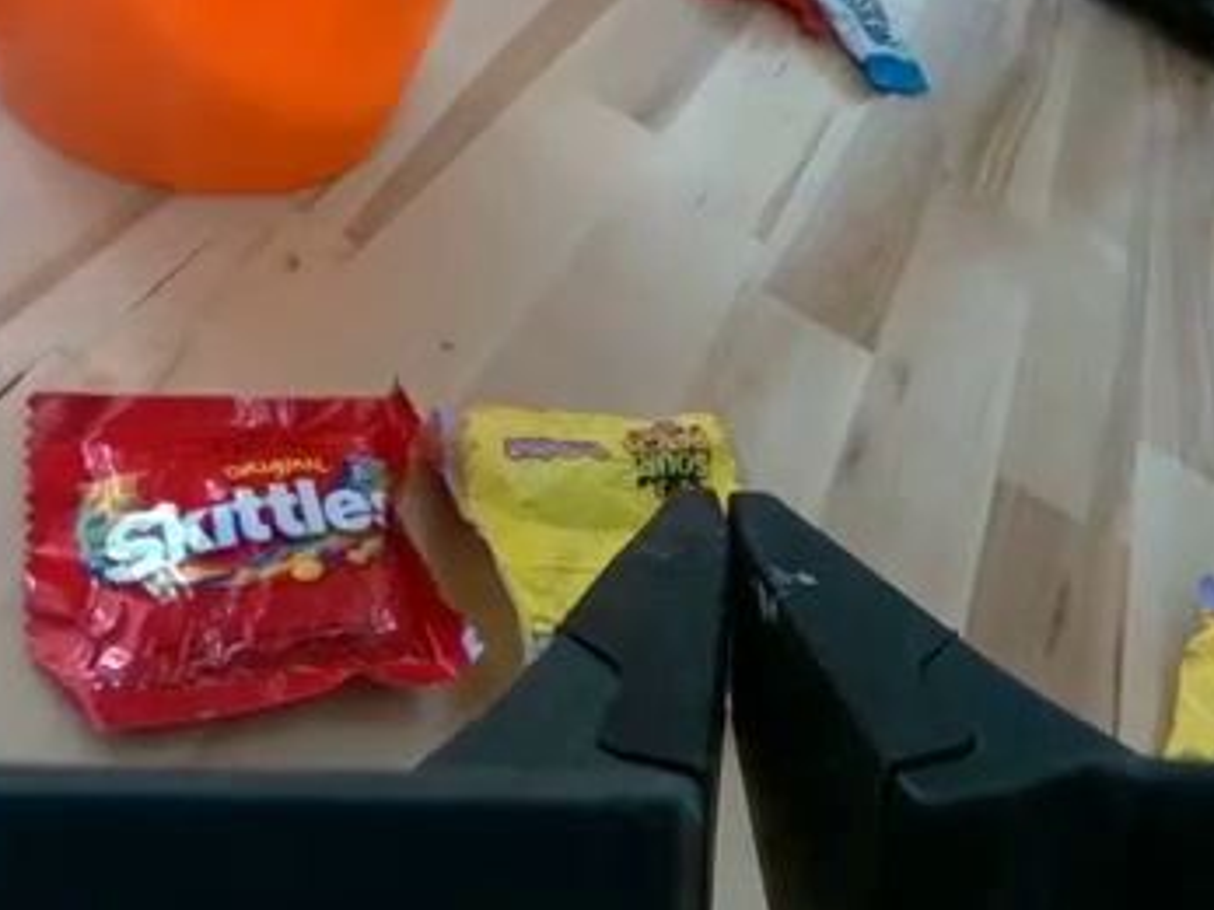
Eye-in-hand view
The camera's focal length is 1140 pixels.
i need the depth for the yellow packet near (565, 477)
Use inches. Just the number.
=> 9.9
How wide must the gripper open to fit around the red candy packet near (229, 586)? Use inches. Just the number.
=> 2.8
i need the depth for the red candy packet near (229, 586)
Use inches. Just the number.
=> 8.2
